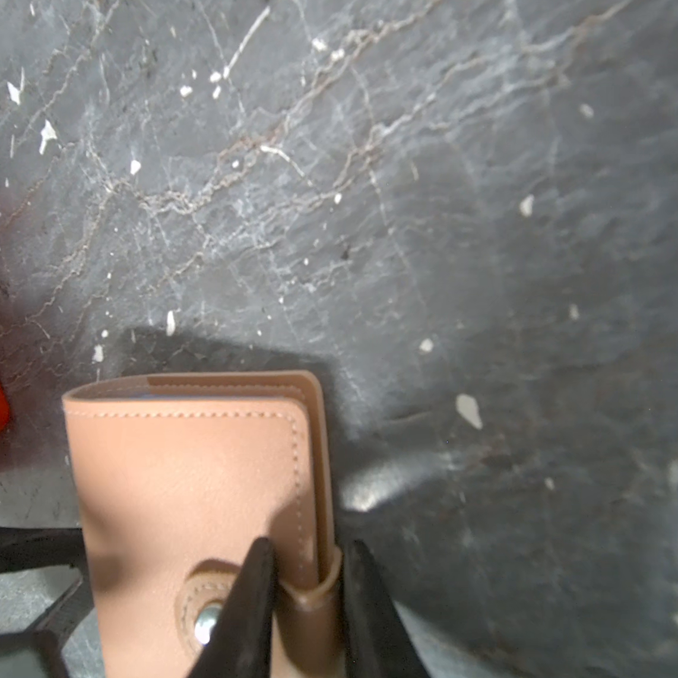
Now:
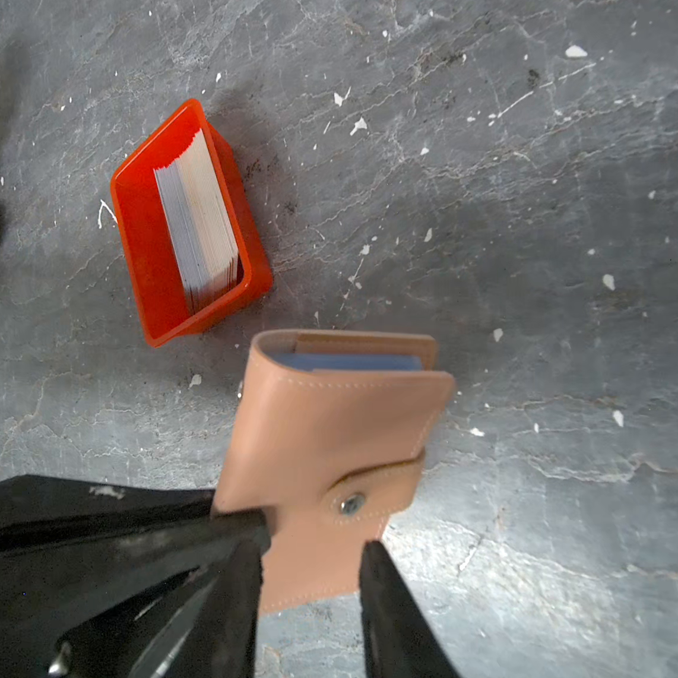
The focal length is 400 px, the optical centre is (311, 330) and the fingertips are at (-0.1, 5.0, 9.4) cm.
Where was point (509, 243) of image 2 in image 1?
[286, 333]
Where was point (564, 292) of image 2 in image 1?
[391, 431]
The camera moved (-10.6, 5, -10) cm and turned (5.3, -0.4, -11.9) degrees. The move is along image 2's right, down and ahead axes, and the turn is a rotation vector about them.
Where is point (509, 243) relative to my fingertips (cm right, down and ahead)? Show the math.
Same point in image 1: (286, 333)
Lens distortion: small
With the camera's turn undone = (286, 333) rotated by (-5.3, 0.4, 11.9) degrees = (285, 365)
Disparity in x = 285 - 509 = -224 px
Pixels from centre = 285 - 311 = -26 px
Depth = (focal length * move right - pixels from centre * move ahead) / disparity = (400 * (-10.6) - (-26) * (-10)) / (-224) = (-4240 - 260) / (-224) = -4500 / (-224) = 20.1 cm
Right of the camera ≈ 10.0 cm
Down from the camera ≈ -4.1 cm
Offset = (right, down, depth) - fingertips = (10.0, -4.1, 20.1) - (-0.1, 5.0, 9.4) = (10.1, -9.1, 10.7) cm
Between the fingers? no
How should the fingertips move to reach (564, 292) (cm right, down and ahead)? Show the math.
Same point in image 1: (391, 431)
Lens distortion: small
With the camera's turn undone = (391, 431) rotated by (-5.3, 0.4, 11.9) degrees = (369, 487)
Disparity in x = 369 - 564 = -195 px
Pixels from centre = 369 - 311 = 58 px
Depth = (focal length * move right - pixels from centre * move ahead) / disparity = (400 * (-10.6) - 58 * (-10)) / (-195) = (-4240 - (-580)) / (-195) = -3660 / (-195) = 18.8 cm
Right of the camera = (x - centre x) * depth / focal length = (564 - 311) * 18.8 / 400 = 11.9 cm
Down from the camera = (y - centre y) * depth / focal length = (292 - 330) * 18.8 / 400 = -1.8 cm
Offset = (right, down, depth) - fingertips = (11.9, -1.8, 18.8) - (-0.1, 5.0, 9.4) = (12.0, -6.8, 9.4) cm
Between the fingers? no
